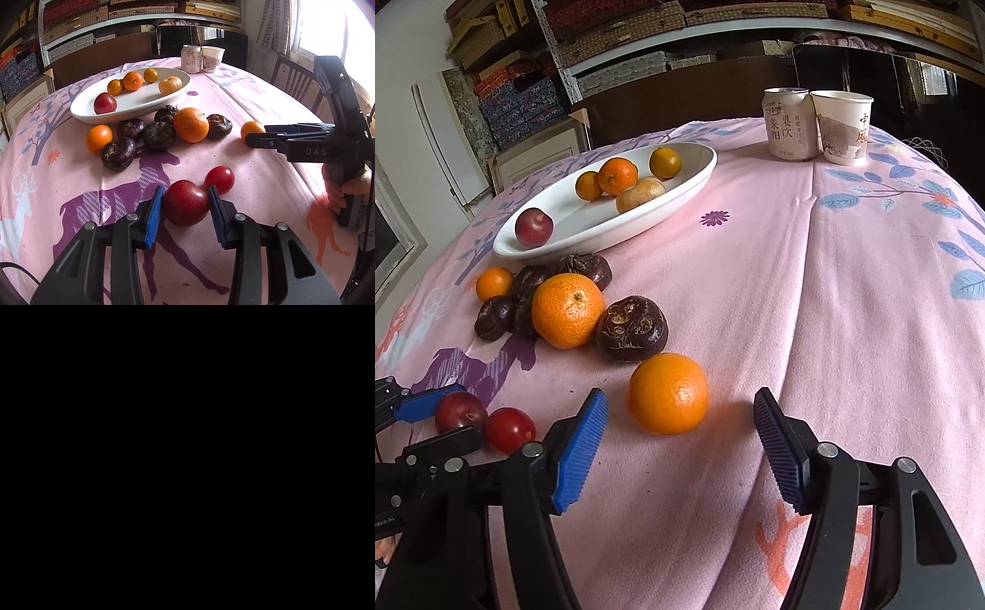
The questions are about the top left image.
Depth to the wooden chair located at <295, 80>, please.
[1] 57.9 centimetres
[2] 38.3 centimetres
Answer: 1
How far off is the dark red plum located at <186, 203> from whoever took this picture?
[1] 7.1 centimetres
[2] 10.0 centimetres
Answer: 2
How much distance separates the camera from the smaller red plum located at <219, 179>?
[1] 13.1 centimetres
[2] 58.8 centimetres
[3] 27.7 centimetres
Answer: 1
Which object has the greater depth, the white oval dish located at <131, 112> or the spot at pixel <247, 49>?
[1] the spot at pixel <247, 49>
[2] the white oval dish located at <131, 112>
Answer: 1
Looking at this photo, what's the depth of the drink can located at <191, 58>?
[1] 19.1 centimetres
[2] 10.2 centimetres
[3] 66.9 centimetres
[4] 35.8 centimetres
Answer: 4
What's the as-the-crow-flies distance from the white oval dish located at <131, 112> to the drink can located at <191, 58>?
[1] 30.2 centimetres
[2] 15.7 centimetres
[3] 8.2 centimetres
Answer: 1
